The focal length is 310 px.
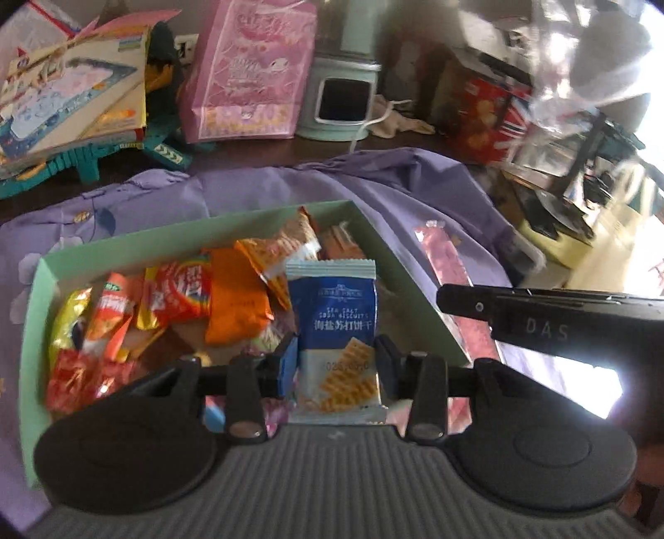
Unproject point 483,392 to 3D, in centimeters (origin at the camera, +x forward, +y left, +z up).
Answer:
(7.3, -4.2, -3.5)

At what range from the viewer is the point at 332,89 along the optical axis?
1.688 ft

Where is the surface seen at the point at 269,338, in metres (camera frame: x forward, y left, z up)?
(0.258, 0.056, -0.063)

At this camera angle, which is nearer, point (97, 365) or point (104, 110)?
point (97, 365)

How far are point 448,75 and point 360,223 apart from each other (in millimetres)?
621

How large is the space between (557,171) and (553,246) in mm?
485

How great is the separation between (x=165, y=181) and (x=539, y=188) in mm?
785

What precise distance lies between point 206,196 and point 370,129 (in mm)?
426

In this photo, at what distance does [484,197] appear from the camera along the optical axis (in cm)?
49.0

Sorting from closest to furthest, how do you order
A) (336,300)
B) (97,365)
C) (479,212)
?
(336,300) < (97,365) < (479,212)

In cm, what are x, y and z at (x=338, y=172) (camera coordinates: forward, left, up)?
(52.0, -0.8, 16.1)

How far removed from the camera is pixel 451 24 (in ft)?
1.91

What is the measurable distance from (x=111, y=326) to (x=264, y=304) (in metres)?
0.16

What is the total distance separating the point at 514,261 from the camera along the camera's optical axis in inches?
17.98

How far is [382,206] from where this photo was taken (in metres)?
0.46

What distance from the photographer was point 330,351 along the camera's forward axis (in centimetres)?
14.6

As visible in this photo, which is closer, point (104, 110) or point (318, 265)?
point (318, 265)

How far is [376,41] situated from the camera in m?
0.47

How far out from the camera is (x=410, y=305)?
30.4cm

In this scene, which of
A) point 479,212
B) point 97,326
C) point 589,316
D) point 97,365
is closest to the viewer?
point 589,316

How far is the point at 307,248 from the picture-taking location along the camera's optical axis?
0.972 ft

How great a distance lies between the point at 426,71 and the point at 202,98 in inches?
25.00

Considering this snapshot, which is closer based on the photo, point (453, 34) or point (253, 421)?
point (253, 421)
